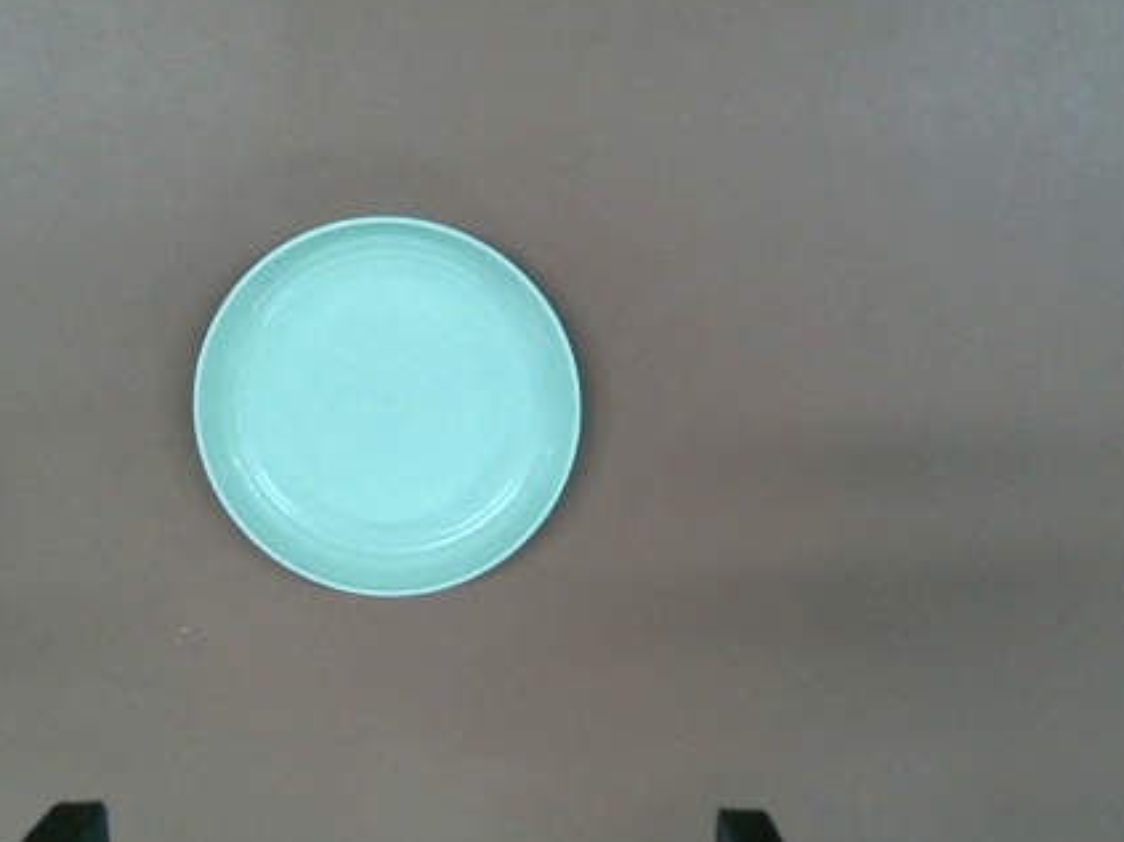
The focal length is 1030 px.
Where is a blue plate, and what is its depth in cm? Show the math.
Location: (386, 381)
Endpoints: (195, 407), (580, 407)
Size in the image = 580 - 195 = 385 px
Real size ≈ 19.8 cm
Depth = focal length * real size / size in the image = 1030 * 19.8 / 385 = 53.0 cm
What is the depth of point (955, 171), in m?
0.530
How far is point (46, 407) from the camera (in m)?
0.551
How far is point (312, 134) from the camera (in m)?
0.519
